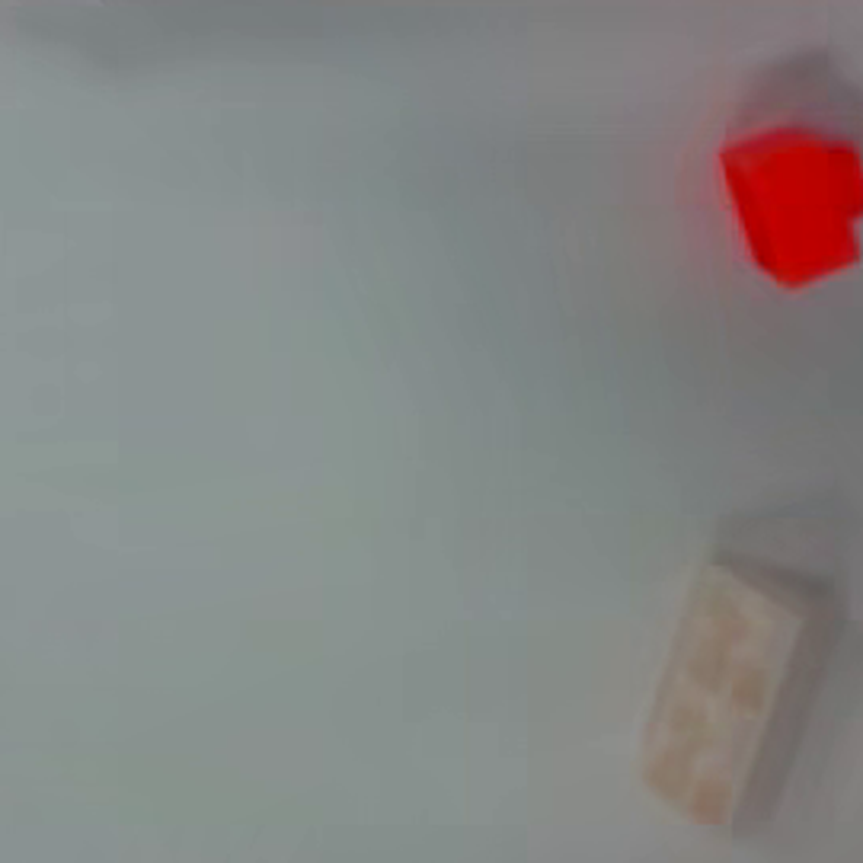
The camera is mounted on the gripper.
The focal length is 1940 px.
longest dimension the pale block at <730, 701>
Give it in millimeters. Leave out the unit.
33
